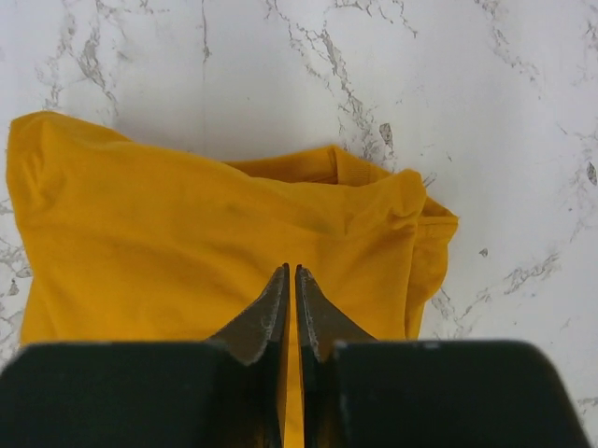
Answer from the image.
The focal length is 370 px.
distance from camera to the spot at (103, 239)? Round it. Somewhere near 18 cm.
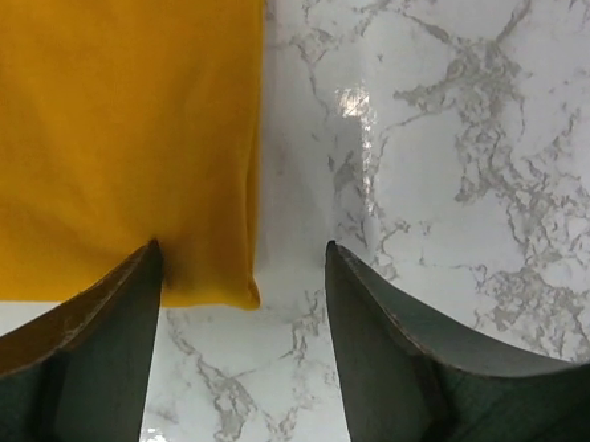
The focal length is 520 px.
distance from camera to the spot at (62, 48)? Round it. Somewhere near 13 cm.
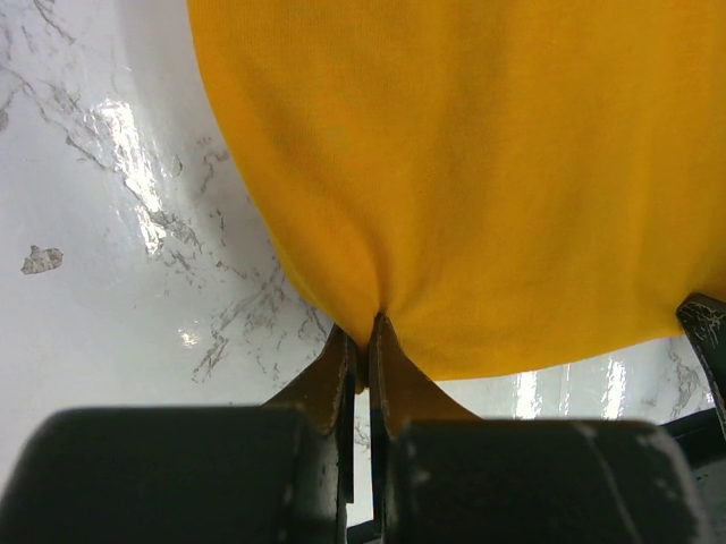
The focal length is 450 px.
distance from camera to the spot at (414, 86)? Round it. Somewhere near 12 cm.
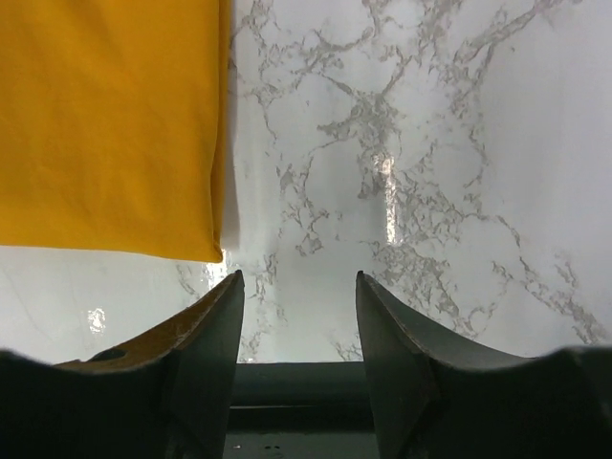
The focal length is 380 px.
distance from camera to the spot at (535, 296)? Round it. Somewhere near 17 cm.
